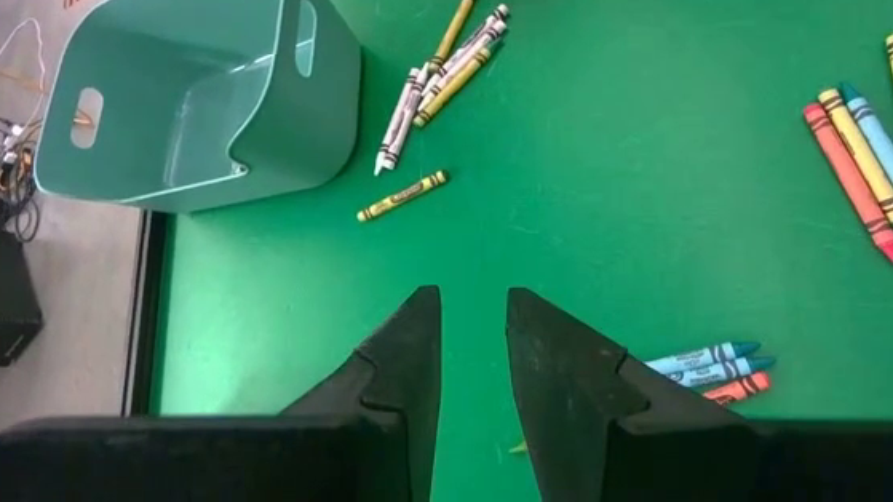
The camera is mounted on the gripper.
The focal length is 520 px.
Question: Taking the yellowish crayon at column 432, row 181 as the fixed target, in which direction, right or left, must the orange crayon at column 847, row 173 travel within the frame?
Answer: Left.

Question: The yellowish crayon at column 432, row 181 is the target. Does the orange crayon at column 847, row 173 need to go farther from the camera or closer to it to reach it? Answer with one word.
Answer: Farther.

